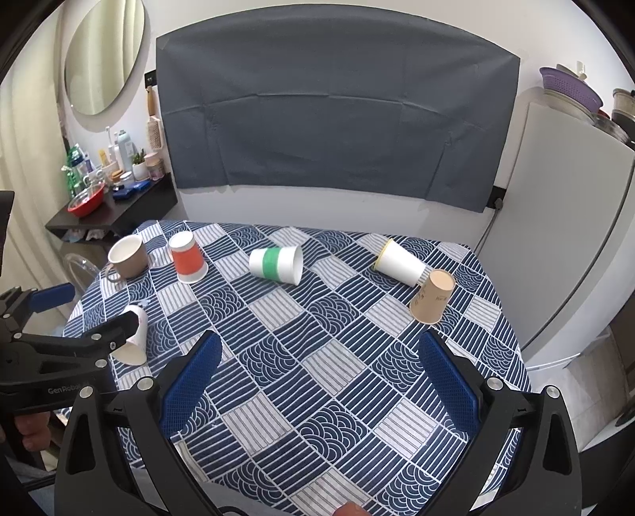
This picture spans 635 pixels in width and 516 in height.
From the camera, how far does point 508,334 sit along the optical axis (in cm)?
37.3

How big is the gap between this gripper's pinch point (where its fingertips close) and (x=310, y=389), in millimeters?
241

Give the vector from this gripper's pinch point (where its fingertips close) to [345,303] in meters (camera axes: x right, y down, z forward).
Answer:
(0.052, 0.035, 0.311)

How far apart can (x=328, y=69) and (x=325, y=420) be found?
778 millimetres

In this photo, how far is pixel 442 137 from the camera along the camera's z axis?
596 mm

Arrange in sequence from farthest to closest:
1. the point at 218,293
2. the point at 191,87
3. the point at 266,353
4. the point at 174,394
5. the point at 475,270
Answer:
the point at 191,87 → the point at 475,270 → the point at 218,293 → the point at 266,353 → the point at 174,394

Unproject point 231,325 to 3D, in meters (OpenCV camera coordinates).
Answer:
(-0.147, 0.106, 0.397)

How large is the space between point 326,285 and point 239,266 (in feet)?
0.62

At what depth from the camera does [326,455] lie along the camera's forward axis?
24.7 centimetres

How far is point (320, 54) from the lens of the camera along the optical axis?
480 millimetres

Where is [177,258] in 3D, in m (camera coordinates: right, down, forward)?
(-0.272, -0.010, 0.424)

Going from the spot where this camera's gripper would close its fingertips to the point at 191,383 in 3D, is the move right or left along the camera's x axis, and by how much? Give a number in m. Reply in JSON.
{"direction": "left", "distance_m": 0.050}

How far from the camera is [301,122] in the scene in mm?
628

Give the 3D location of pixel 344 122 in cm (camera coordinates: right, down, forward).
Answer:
(8.0, -40.6, 61.5)

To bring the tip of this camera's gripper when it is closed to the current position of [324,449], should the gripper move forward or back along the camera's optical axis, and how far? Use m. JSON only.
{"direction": "forward", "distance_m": 0.125}

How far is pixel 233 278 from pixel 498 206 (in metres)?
0.90

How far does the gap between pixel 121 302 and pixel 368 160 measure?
0.77 meters

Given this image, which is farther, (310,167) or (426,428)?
(310,167)

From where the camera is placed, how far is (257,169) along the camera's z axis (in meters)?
0.74

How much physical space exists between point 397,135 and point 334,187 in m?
0.27

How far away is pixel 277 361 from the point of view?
13.87 inches

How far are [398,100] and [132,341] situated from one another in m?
0.82

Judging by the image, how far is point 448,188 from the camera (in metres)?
0.71

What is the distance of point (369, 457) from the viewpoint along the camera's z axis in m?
0.24

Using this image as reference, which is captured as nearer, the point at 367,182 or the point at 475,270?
the point at 475,270

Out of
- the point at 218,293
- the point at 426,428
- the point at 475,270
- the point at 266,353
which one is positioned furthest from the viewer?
the point at 475,270

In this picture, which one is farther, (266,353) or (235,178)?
(235,178)
